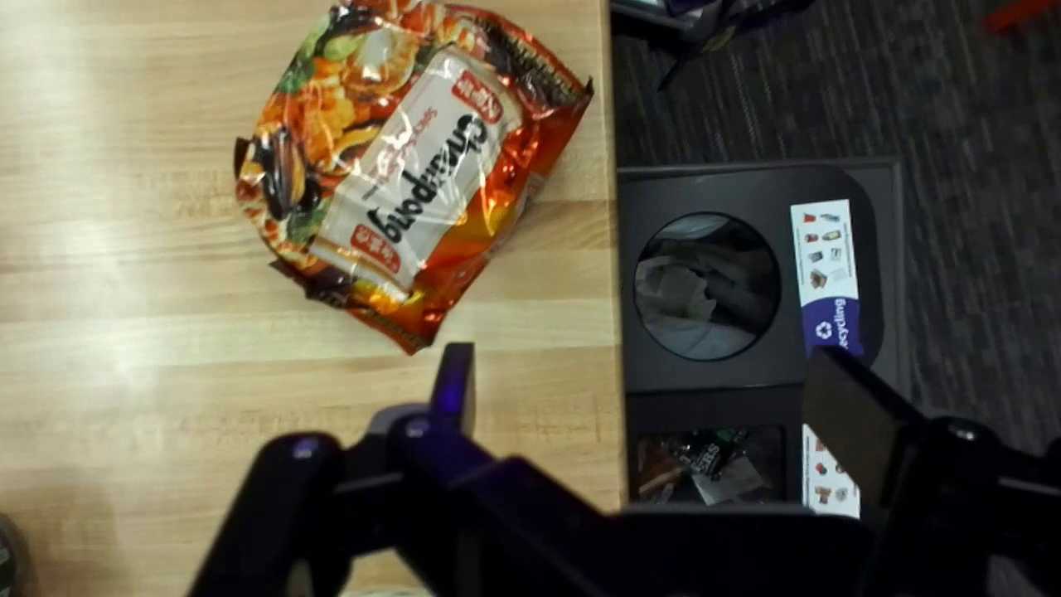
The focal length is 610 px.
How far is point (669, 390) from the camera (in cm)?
81.2
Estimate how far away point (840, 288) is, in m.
0.812
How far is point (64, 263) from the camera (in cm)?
32.9
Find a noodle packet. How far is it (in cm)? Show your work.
Pixel: (414, 166)
Endpoints: (283, 74), (510, 227)
Size in the image = √((510 - 283)² + (227 - 74)²) = 274 px
True size ≈ 13.2 cm
Depth = focal length × true size / size in the image = 610 × 13.2 / 274 = 29.4 cm
